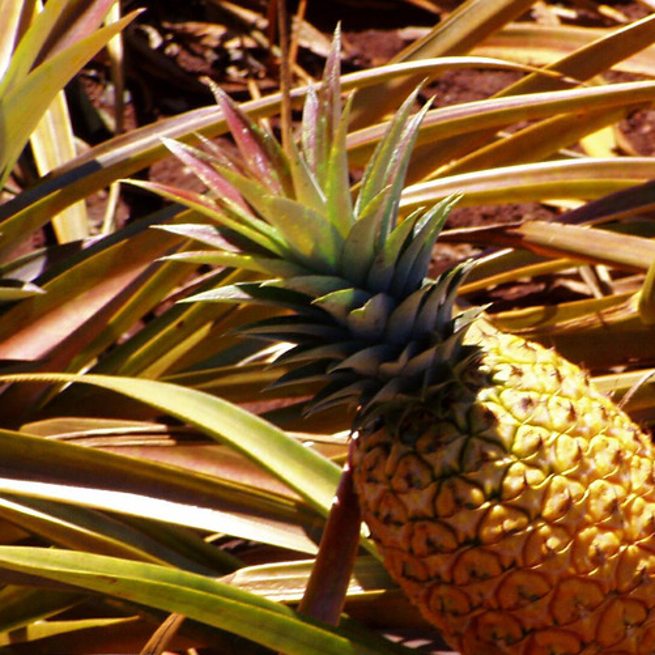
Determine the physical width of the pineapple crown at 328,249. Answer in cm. about 11.6cm
